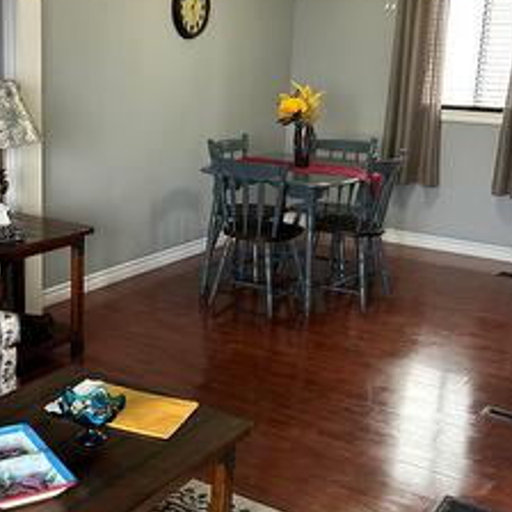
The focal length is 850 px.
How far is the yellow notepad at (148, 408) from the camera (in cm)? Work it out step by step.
Edges: (107, 386), (199, 405)
Real size ~ 26.0 cm
Size in pixels = sqrt((199 - 107)**2 + (405 - 386)**2) = 94 px
Distance from the camera = focal length * real size / size in pixels = 850 * 26.0 / 94 = 235.1 cm
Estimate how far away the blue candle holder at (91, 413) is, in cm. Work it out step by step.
Edges: (119, 390), (83, 447)
Real size ~ 18.0 cm
Size in pixels = sqrt((119 - 83)**2 + (447 - 390)**2) = 67 px
Distance from the camera = focal length * real size / size in pixels = 850 * 18.0 / 67 = 228.4 cm
